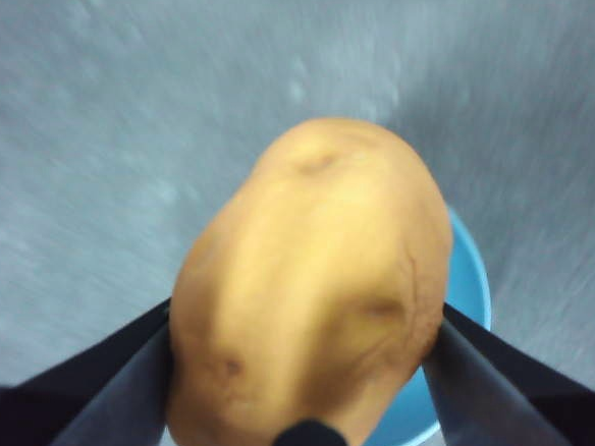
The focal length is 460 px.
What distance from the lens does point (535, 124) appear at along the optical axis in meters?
0.243

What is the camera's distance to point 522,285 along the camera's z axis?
239 millimetres

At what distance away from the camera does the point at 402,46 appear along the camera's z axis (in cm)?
24.8

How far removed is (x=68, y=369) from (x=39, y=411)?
22mm

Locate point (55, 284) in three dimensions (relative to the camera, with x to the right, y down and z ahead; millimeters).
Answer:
(-129, 33, 249)

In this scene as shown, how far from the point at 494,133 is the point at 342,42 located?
95 millimetres

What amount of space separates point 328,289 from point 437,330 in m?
0.040

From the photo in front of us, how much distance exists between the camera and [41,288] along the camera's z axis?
24.9cm

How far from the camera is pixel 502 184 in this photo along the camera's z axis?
24.2 cm

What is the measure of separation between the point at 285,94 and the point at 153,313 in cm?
16.7

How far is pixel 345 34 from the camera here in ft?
0.819

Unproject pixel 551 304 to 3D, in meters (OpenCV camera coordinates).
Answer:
(0.131, 0.042, 0.237)

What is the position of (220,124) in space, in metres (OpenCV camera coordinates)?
(-0.042, -0.054, 0.249)

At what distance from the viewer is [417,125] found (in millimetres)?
245

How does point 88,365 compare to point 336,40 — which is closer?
point 88,365

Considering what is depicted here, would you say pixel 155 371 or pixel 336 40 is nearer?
pixel 155 371

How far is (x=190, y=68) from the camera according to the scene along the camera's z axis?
0.252 metres

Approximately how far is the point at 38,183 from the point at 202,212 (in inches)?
3.58

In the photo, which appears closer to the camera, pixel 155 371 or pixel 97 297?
pixel 155 371

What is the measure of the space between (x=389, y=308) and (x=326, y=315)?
1.3cm

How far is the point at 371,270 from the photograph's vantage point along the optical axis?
0.277 feet
